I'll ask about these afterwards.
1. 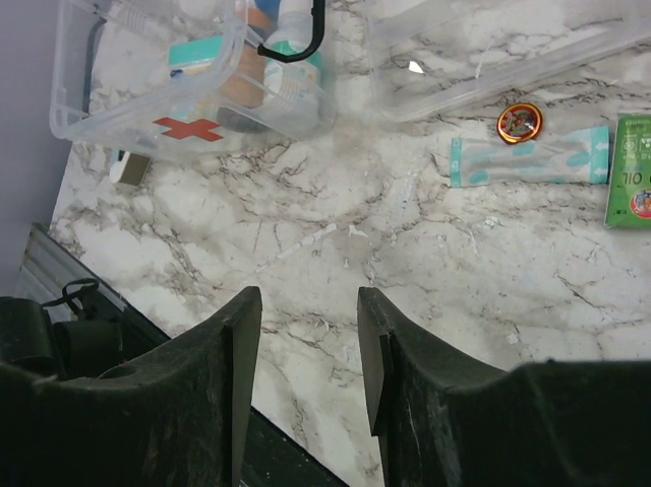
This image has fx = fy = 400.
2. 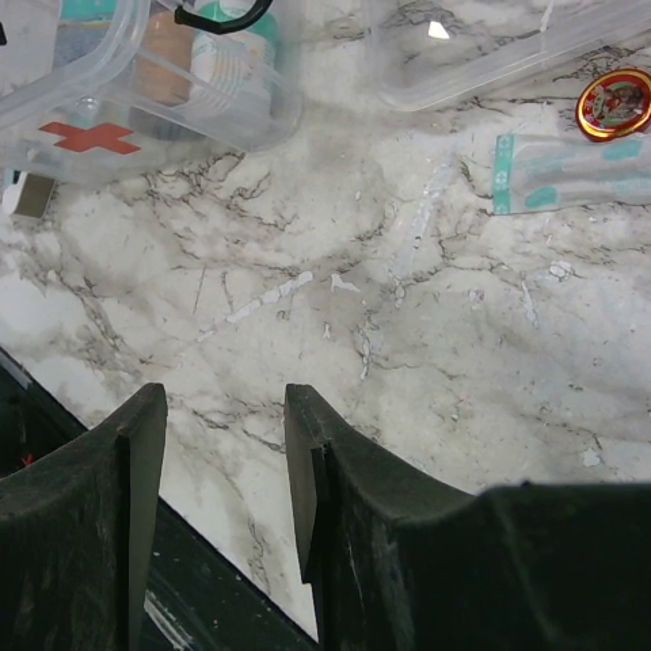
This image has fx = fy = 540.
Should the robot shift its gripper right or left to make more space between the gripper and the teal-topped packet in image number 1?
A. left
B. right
A.
